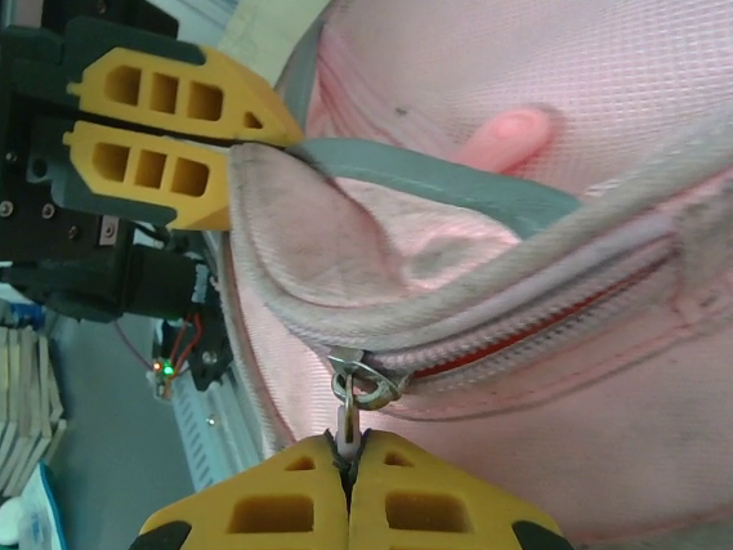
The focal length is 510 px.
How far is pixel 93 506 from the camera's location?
1.794 feet

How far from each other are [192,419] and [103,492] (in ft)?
0.66

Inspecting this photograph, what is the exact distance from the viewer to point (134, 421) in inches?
20.37

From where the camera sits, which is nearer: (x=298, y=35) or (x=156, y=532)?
(x=156, y=532)

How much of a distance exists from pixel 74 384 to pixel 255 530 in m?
0.74

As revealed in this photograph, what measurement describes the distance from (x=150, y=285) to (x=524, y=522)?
1.341ft

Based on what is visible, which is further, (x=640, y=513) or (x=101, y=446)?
(x=101, y=446)

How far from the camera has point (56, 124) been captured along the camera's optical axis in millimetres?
149

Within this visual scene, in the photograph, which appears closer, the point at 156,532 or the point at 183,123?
the point at 156,532

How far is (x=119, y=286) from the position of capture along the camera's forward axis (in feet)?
1.28

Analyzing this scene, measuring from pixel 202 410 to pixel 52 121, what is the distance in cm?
32.2

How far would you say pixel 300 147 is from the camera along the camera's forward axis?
143 millimetres

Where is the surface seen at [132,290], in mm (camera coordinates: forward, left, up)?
(406, 191, -13)

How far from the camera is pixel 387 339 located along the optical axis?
83mm

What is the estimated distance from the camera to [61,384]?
0.73m

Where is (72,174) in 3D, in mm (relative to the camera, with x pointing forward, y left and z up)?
(149, 88, 30)

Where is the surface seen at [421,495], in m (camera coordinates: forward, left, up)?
(0.071, -0.008, -0.031)

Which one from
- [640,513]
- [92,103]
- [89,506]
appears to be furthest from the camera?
[89,506]

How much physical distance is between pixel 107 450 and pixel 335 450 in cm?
57.4

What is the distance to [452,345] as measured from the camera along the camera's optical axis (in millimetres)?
82

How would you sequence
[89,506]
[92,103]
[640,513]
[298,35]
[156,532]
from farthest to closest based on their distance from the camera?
1. [89,506]
2. [298,35]
3. [92,103]
4. [640,513]
5. [156,532]

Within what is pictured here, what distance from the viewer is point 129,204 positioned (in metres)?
0.15

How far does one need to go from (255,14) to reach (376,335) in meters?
0.55
